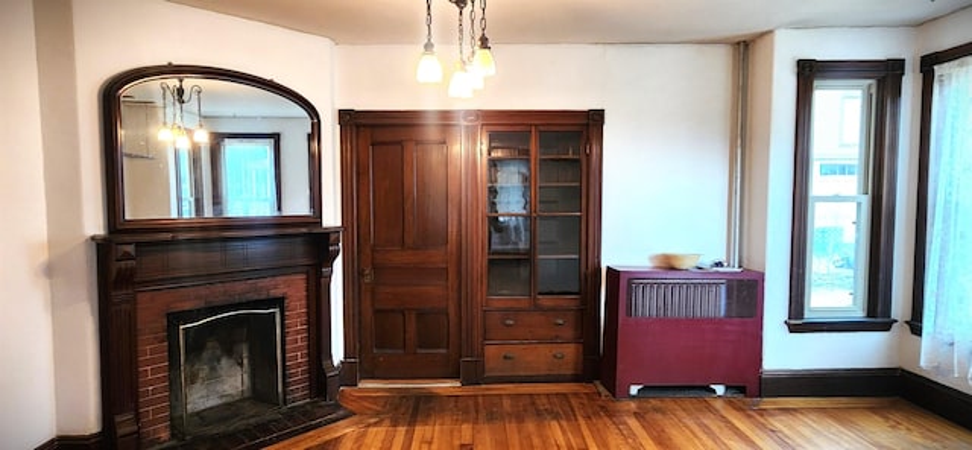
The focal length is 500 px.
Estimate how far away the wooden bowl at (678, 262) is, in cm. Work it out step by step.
Endpoints: (650, 260), (699, 261)
True size ≈ 36.0 cm
Size in the image = √((699 - 650)² + (261 - 260)²) = 49 px
Distance from the camera = focal length × true size / size in the image = 500 × 36.0 / 49 = 367.3 cm
